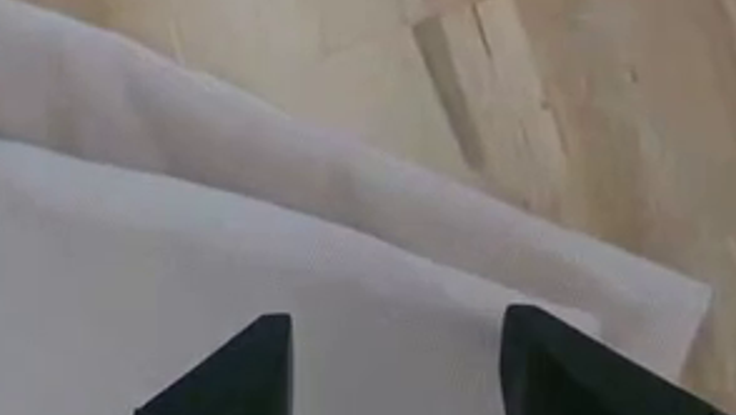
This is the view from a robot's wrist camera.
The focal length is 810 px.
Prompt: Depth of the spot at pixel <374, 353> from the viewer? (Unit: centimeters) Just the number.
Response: 13.2

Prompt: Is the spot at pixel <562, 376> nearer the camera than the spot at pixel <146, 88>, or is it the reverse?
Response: spot at pixel <562, 376>

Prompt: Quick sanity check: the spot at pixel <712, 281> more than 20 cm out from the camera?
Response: no

